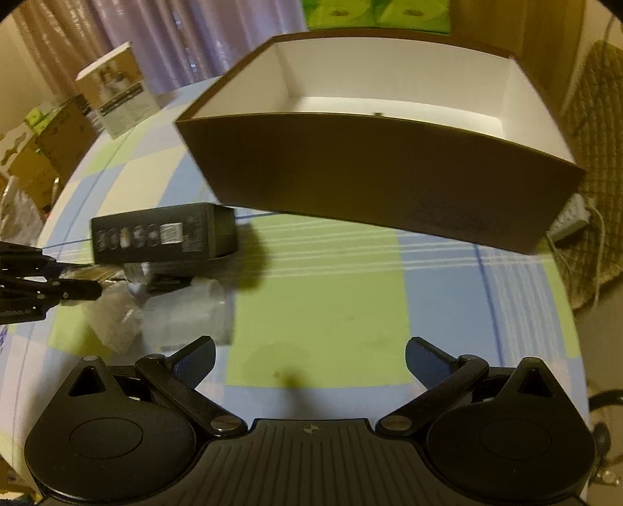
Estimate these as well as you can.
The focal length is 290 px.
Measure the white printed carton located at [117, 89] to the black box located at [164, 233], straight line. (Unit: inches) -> Roughly 20 in
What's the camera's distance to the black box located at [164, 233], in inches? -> Roughly 8 in
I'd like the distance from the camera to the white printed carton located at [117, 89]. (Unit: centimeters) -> Roughly 42 cm
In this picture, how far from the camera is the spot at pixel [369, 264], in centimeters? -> Roughly 25 cm
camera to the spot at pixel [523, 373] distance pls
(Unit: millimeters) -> Roughly 66 mm
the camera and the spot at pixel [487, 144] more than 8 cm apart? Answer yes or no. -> Yes
